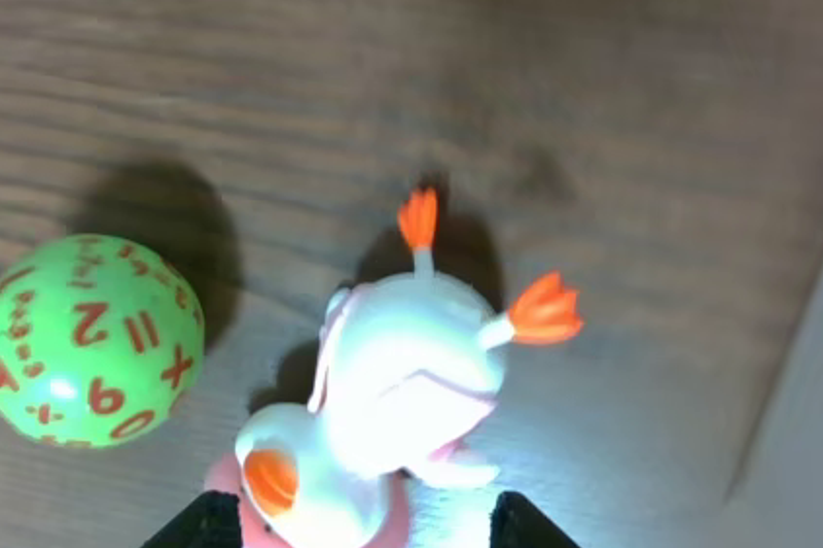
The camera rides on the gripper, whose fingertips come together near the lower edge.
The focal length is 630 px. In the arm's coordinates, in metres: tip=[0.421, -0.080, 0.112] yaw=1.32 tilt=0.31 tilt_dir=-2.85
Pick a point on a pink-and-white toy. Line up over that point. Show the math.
Pink-and-white toy: at (417, 337)
Spot straight below the gripper: (396, 371)
Gap right in the image ≈ 0.005 m
Gap up in the image ≈ 0.009 m
Image right, in the arm's axes = (cos(yaw), sin(yaw)) = (cos(1.32), sin(1.32)) = (0.248, 0.969)
Image up, in the arm's axes = (-sin(yaw), cos(yaw)) = (-0.969, 0.248)
Move = gap right × image right + gap up × image up = 0.005 × (0.248, 0.969) + 0.009 × (-0.969, 0.248) = (-0.007, 0.007) m
New position = tip + move = (0.421, -0.080) + (-0.007, 0.007) = (0.414, -0.073) m
Distance to move = √((-0.007)² + 0.007²) = 0.010 m
Lined up before the move (within 0.02 m)? 0.010 < 0.02, so yes
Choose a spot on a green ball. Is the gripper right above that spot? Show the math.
Green ball: at (88, 341)
Spot straight below the gripper: (396, 371)
Gap right in the image ≈ -0.082 m
Gap up in the image ≈ 0.007 m
Image right, in the arm's axes = (cos(yaw), sin(yaw)) = (cos(1.32), sin(1.32)) = (0.248, 0.969)
Image up, in the arm's axes = (-sin(yaw), cos(yaw)) = (-0.969, 0.248)
Move = gap right × image right + gap up × image up = -0.082 × (0.248, 0.969) + 0.007 × (-0.969, 0.248) = (-0.027, -0.078) m
New position = tip + move = (0.421, -0.080) + (-0.027, -0.078) = (0.394, -0.158) m
Distance to move = √((-0.027)² + (-0.078)²) = 0.083 m
Lined up (within 0.02 m)? 0.083 ≥ 0.02, so no
